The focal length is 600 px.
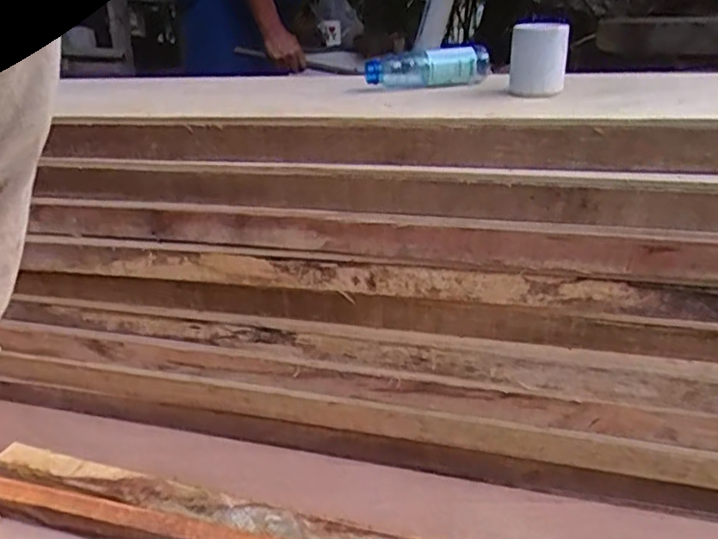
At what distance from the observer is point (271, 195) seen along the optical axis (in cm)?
93.0

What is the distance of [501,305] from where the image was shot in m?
0.911

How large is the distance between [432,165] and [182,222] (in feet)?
1.370

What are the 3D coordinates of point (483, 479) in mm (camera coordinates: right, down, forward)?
(212, 357, 1030)

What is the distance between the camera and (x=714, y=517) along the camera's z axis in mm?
940

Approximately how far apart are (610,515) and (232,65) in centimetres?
144.7

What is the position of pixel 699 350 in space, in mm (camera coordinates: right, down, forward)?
(483, 115, 857)

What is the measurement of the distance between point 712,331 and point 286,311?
0.641 metres

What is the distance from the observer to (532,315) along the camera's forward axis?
90.9 cm

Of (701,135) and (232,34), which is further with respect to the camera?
(232,34)

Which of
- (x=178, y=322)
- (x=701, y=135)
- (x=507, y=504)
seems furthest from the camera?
(x=178, y=322)

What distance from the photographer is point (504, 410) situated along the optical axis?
0.970 m

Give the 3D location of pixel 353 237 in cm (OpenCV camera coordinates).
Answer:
(-0.8, -4.9, 91.6)

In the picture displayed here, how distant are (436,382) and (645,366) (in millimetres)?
313

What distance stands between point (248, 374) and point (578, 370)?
56.3cm

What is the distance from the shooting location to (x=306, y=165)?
90.0cm

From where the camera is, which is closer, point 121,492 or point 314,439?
point 121,492

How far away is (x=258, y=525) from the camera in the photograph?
93.6cm

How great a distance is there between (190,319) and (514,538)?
25.45 inches

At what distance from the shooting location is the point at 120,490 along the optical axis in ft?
3.254

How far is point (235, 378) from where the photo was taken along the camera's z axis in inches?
43.48

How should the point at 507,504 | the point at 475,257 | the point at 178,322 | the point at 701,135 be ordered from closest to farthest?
the point at 701,135 → the point at 475,257 → the point at 507,504 → the point at 178,322

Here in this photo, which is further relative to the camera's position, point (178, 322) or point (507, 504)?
point (178, 322)
